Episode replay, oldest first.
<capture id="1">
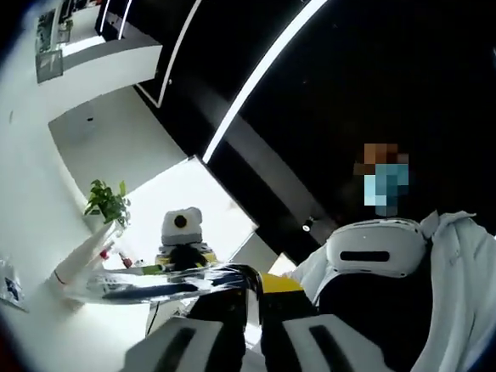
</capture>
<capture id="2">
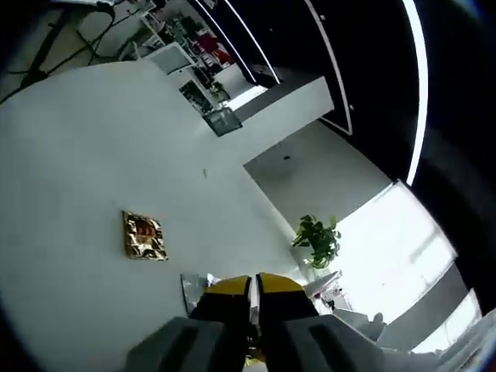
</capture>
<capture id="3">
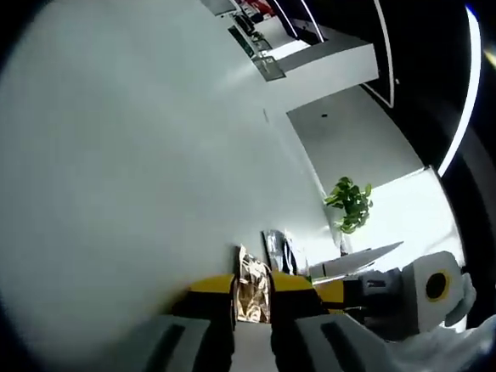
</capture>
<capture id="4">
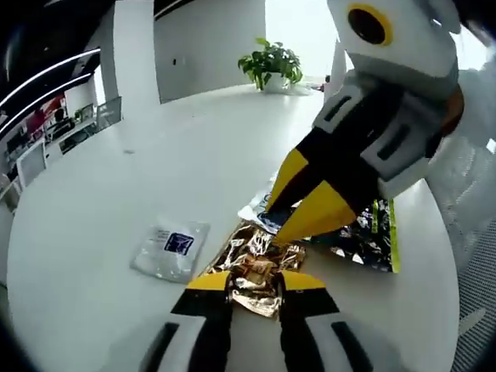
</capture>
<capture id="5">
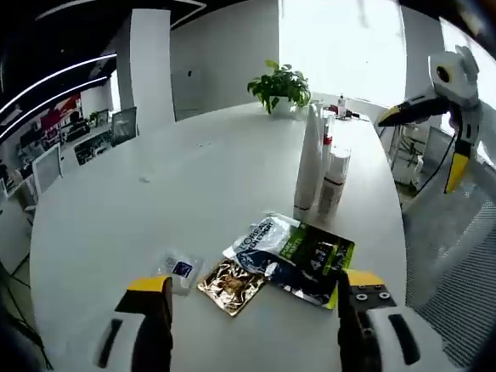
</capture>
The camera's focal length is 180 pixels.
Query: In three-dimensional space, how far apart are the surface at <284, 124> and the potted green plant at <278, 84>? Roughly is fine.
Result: ~1 ft
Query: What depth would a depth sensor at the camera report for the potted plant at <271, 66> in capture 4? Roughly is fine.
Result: ~3 ft
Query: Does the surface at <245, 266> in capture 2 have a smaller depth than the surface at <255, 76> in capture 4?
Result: yes
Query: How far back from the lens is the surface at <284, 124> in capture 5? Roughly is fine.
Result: ~3 ft
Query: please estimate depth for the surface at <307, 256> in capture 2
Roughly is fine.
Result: ~3 ft
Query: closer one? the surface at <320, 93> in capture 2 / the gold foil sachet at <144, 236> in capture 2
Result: the gold foil sachet at <144, 236> in capture 2
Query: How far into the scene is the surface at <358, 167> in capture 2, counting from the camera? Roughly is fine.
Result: ~9 ft
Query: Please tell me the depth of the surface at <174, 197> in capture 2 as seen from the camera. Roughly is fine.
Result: ~1 ft
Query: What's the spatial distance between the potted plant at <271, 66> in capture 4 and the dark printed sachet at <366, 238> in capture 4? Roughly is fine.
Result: ~3 ft
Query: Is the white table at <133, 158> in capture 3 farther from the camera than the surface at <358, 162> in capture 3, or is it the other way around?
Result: the surface at <358, 162> in capture 3
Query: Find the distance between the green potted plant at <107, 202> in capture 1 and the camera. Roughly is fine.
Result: ~3 ft
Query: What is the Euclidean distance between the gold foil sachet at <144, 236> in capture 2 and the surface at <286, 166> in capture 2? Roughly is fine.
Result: ~12 ft
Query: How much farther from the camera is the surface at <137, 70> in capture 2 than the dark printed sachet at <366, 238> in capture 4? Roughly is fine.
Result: 1 ft
